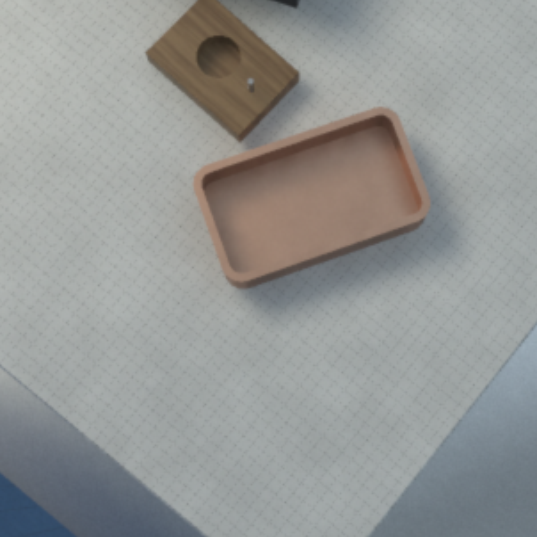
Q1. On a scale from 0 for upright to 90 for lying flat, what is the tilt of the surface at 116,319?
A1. 90°.

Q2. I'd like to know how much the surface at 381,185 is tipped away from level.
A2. 0°.

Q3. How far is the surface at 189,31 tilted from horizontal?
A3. 0°.

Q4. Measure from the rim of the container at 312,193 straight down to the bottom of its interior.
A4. 2.9 centimetres.

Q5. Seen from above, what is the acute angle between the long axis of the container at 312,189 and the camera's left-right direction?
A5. 19°.

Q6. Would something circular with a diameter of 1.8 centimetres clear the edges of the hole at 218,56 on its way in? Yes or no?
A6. Yes.

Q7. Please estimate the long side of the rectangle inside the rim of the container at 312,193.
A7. 16.3 centimetres.

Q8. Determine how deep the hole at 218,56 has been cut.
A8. 1.6 centimetres.

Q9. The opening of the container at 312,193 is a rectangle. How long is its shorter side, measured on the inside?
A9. 8.7 centimetres.

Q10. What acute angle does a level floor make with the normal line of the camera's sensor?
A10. 79°.

